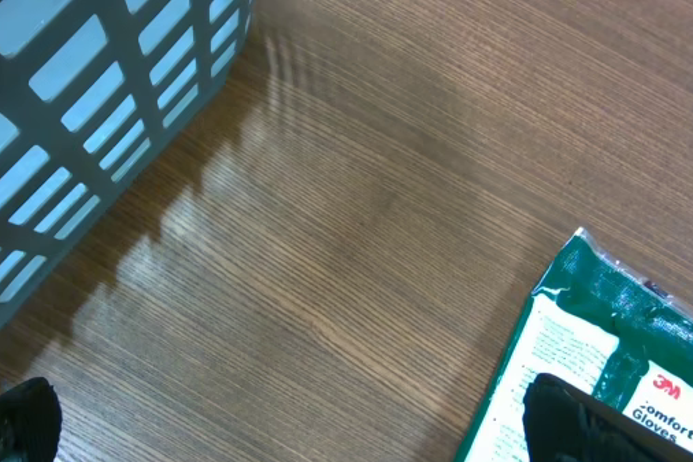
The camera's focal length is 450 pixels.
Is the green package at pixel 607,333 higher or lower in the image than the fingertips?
Higher
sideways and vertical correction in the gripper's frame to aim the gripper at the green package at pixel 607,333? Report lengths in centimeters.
18.3 cm to the right, 8.7 cm down
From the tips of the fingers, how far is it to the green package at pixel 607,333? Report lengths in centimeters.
About 24.5 cm
